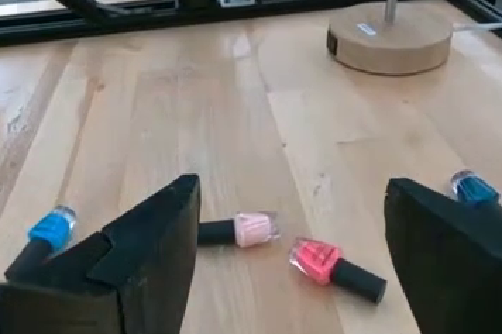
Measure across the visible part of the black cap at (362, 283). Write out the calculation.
Physical span ≈ 3.1 cm
Endpoints: (333, 269), (383, 293)
Span in the image = sqrt((383 - 333)^2 + (293 - 269)^2) = 55 px
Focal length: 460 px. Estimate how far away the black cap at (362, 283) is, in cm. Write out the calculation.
Distance = focal length * physical span / span in the image = 460 * 3.1 / 55 = 25.9 cm
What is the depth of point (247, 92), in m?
0.48
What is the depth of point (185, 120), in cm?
44.9
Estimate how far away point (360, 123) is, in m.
0.42
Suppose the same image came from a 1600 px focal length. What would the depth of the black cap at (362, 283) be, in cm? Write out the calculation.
Distance = focal length * physical span / span in the image = 1600 * 3.1 / 55 = 90.2 cm
